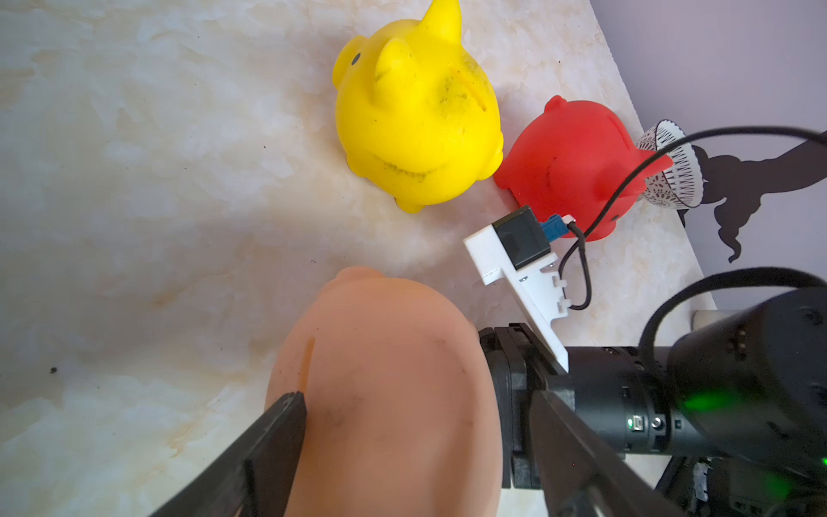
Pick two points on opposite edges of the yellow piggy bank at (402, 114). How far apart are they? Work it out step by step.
Real span ~ 10.0 cm
Edges: (339, 139), (489, 81)
Span in the image = sqrt((489 - 339)**2 + (139 - 81)**2) = 161 px
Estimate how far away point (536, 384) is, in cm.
16.1
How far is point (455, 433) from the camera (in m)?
0.088
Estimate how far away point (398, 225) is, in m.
0.244
